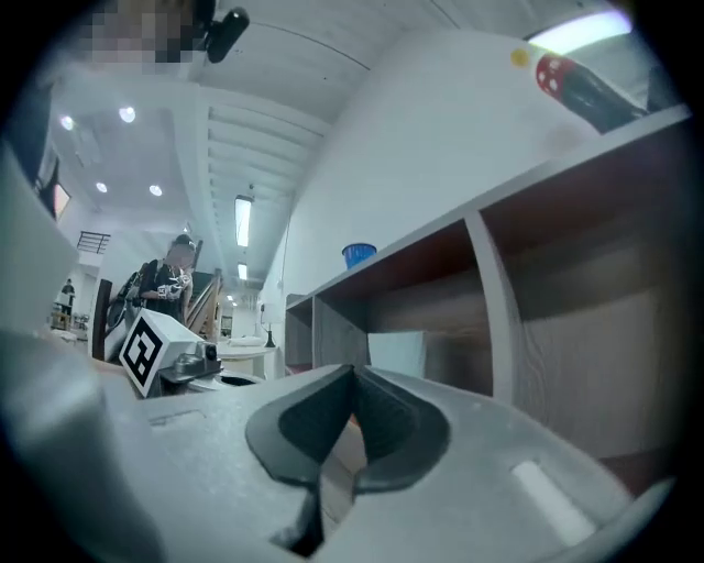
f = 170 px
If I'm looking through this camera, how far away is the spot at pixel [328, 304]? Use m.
~0.4 metres
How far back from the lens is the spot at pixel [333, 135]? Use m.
~1.0 metres
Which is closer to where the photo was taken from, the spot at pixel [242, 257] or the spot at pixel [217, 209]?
the spot at pixel [217, 209]
